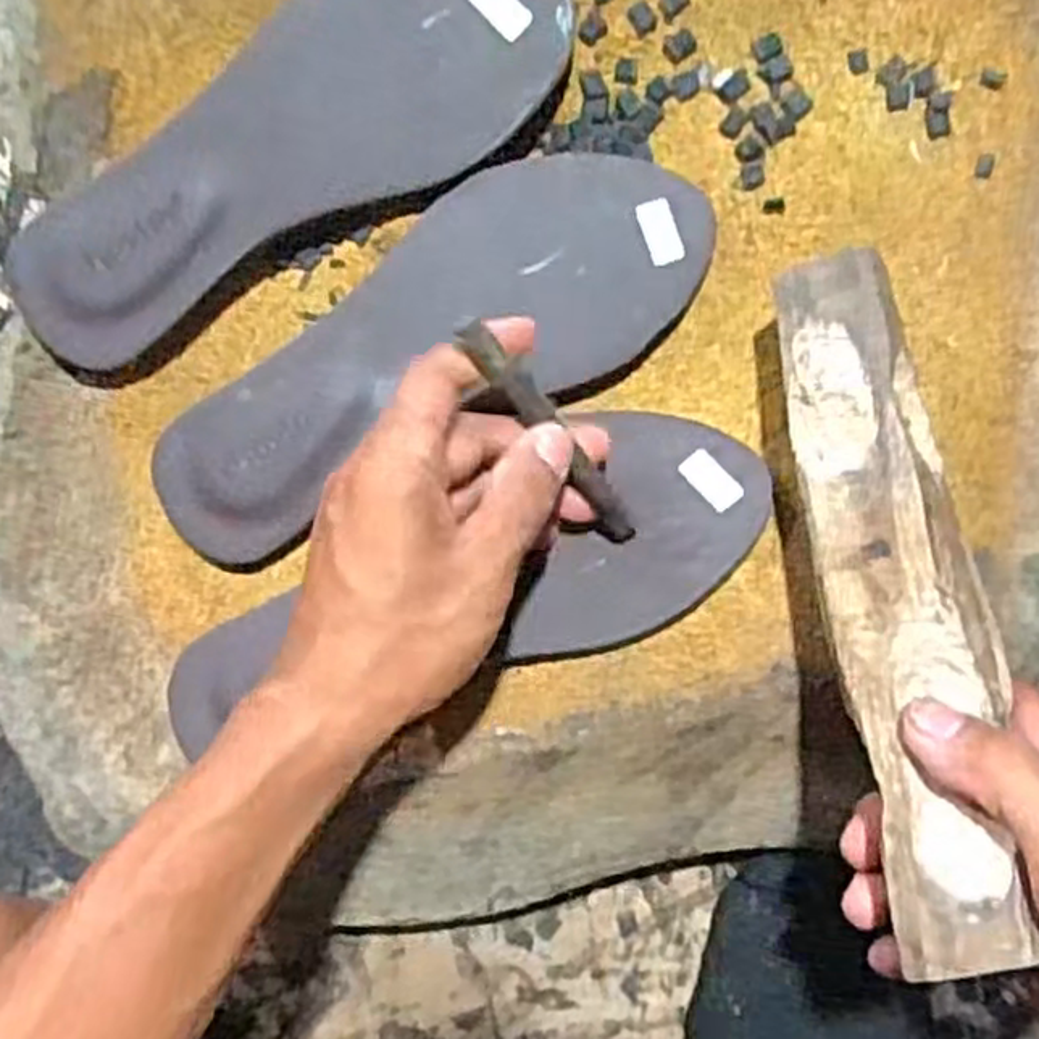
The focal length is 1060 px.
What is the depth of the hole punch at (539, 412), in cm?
38.4
